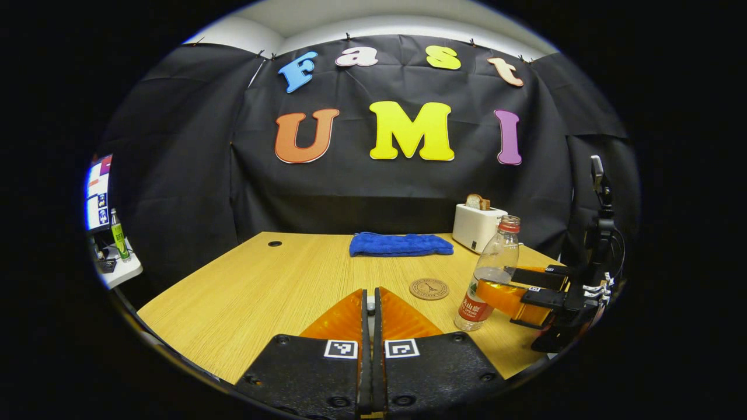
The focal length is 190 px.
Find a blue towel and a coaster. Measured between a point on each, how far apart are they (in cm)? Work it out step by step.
Blue towel: pixel (369, 244), depth ≈ 59.0 cm
Coaster: pixel (429, 289), depth ≈ 34.8 cm
Difference in the image plane ≈ 14.5 cm
Depth difference = 59.0 - 34.8 = 24.2 cm
Total distance = sqrt(difference in the image plane^2 + depth difference^2) = sqrt(14.5^2 + 24.2^2) = 28.2 cm
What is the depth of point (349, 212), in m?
0.738
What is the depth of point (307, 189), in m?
0.731
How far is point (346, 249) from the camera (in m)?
0.593
